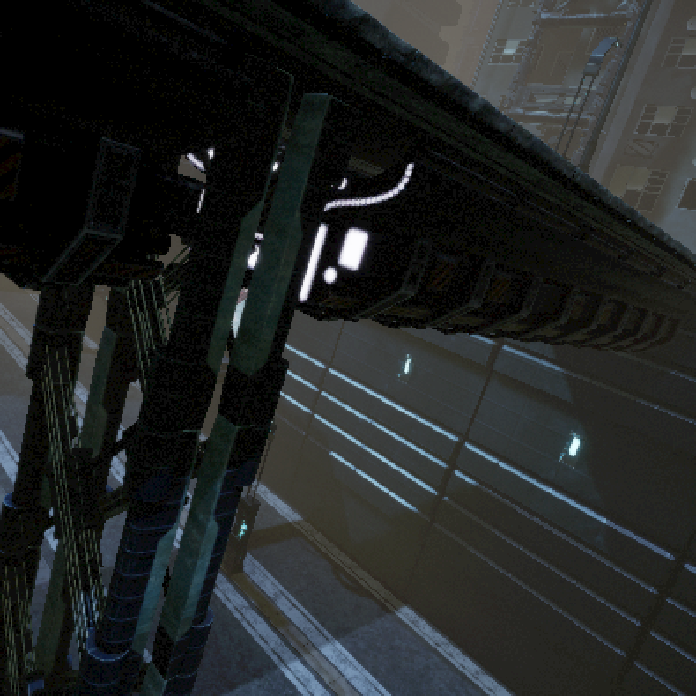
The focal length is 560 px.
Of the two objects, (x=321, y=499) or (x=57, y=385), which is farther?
(x=321, y=499)

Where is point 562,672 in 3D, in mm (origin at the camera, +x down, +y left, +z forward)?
(8756, -5677, 15869)

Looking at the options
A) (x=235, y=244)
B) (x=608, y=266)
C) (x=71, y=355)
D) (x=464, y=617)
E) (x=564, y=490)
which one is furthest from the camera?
(x=464, y=617)

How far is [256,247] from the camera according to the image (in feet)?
19.7

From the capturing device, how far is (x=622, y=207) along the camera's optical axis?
20.6 feet

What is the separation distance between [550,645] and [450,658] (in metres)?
2.90

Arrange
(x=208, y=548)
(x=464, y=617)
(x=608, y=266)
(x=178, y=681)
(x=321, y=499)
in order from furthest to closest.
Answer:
(x=321, y=499)
(x=464, y=617)
(x=608, y=266)
(x=178, y=681)
(x=208, y=548)

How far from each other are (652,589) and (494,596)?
4292 millimetres

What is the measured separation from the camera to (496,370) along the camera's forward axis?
1719 cm

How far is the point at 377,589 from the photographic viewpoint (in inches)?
754

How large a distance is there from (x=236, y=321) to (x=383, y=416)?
28.9 ft

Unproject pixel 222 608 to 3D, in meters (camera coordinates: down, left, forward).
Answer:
(7.44, 3.62, 15.67)

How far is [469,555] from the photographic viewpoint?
17.5m

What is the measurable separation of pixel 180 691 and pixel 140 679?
2.62ft

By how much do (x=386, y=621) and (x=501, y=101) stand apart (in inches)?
1107

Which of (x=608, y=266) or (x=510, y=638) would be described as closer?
(x=608, y=266)

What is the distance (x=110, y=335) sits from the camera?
6.83 meters

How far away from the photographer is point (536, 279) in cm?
749

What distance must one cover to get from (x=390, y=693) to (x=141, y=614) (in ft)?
39.8

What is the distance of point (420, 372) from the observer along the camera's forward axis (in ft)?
62.5

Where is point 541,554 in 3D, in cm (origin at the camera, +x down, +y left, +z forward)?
(571, -523, 1620)

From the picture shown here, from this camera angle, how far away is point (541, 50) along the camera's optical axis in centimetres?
3265

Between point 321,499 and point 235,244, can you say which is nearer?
point 235,244
